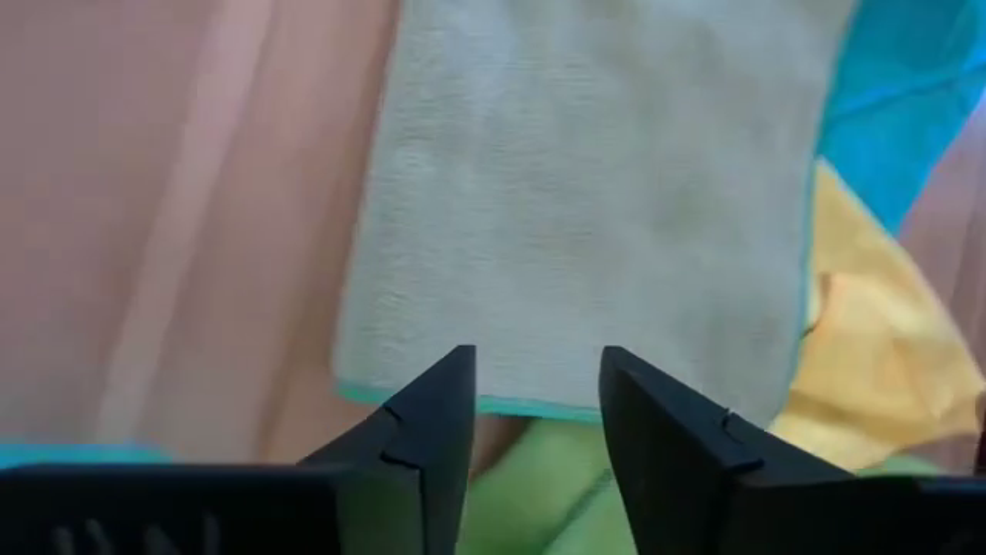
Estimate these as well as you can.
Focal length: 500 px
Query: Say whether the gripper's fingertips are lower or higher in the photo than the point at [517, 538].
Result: higher
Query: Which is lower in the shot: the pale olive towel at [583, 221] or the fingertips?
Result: the fingertips
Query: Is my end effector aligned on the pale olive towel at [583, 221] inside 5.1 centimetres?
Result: yes
